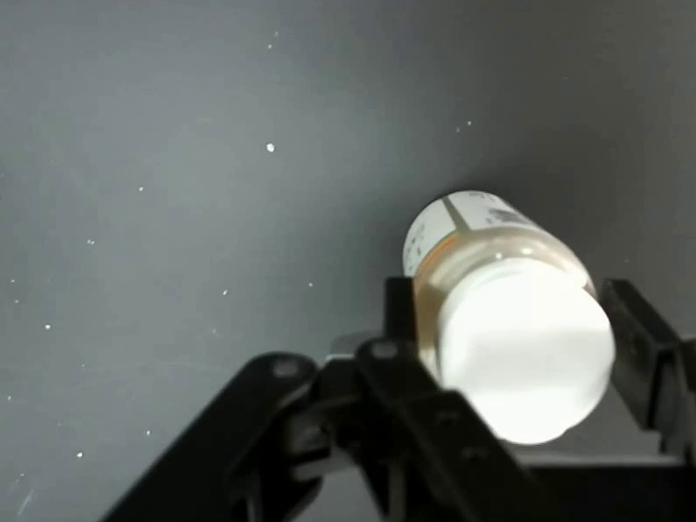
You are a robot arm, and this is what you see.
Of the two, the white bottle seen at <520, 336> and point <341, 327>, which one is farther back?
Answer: point <341, 327>
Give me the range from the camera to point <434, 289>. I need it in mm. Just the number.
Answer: 159
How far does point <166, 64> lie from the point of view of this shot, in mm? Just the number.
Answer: 240
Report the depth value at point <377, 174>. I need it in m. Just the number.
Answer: 0.245
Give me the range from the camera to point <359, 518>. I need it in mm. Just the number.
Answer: 287
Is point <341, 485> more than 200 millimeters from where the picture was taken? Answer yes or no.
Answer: Yes
